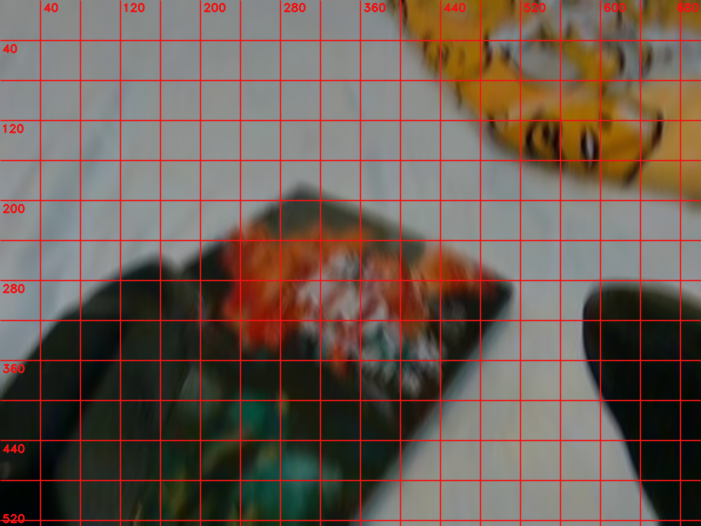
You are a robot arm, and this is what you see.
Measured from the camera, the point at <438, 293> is 305mm away.
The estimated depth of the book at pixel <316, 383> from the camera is 257mm.
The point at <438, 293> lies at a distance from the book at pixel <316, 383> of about 83mm.
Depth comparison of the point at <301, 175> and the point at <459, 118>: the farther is the point at <459, 118>.
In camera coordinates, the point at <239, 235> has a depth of 326mm.
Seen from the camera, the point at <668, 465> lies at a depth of 79mm.
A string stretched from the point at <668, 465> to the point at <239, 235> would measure 270mm.
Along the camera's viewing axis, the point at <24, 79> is 468mm out.
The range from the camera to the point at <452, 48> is 586mm.
